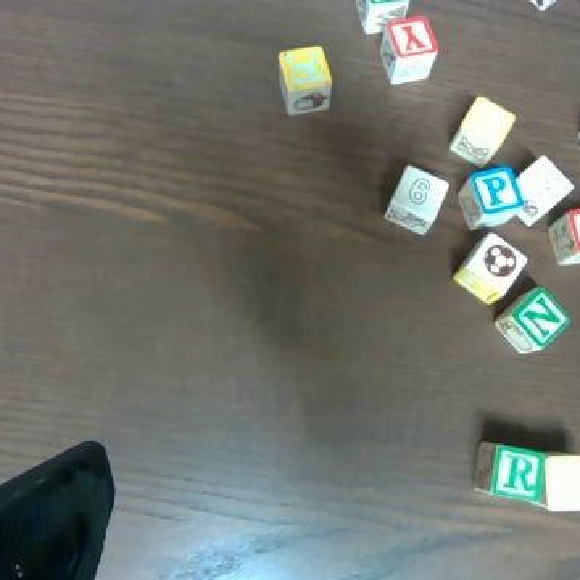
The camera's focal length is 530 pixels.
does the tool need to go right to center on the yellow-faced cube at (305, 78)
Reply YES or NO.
NO
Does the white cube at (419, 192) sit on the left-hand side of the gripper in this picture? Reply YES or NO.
NO
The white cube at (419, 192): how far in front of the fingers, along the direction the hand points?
25.4 cm
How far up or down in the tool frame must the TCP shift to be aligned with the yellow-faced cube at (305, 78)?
up: 4.7 cm
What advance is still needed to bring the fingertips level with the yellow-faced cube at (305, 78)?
29.5 cm
